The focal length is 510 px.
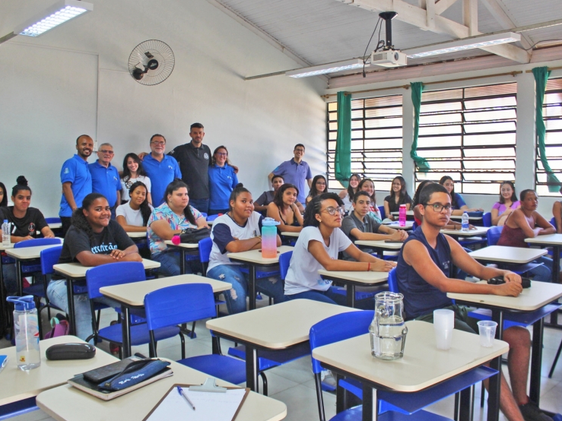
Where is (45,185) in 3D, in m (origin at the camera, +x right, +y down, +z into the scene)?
(-2.94, -0.32, 6.36)

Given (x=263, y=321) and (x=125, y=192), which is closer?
(x=263, y=321)

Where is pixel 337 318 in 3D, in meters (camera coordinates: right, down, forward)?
(0.22, 0.42, 1.95)

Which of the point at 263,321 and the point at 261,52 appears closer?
the point at 263,321

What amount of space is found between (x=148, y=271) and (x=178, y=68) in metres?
4.73

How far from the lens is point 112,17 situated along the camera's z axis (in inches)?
272

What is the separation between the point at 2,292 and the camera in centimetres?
398

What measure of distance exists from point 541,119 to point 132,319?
6.82 m

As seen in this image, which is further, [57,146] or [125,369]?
[57,146]

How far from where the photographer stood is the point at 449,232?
545 cm

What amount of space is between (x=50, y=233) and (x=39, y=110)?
2.19 m

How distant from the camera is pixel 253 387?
6.12 ft

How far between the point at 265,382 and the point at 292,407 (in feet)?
1.37

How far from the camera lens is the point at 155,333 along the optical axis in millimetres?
2700

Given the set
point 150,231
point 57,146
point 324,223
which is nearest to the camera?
point 324,223

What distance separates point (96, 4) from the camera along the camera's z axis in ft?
22.2

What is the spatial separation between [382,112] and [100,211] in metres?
7.01

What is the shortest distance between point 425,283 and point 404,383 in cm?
124

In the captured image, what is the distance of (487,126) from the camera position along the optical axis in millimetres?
8225

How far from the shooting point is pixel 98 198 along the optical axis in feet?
11.5

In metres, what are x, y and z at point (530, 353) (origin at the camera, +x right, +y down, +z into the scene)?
(1.36, 0.78, 2.76)

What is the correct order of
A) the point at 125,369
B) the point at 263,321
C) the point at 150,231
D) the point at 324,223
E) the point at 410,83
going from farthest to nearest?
the point at 410,83 > the point at 150,231 > the point at 324,223 > the point at 263,321 > the point at 125,369

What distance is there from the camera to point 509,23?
22.7ft
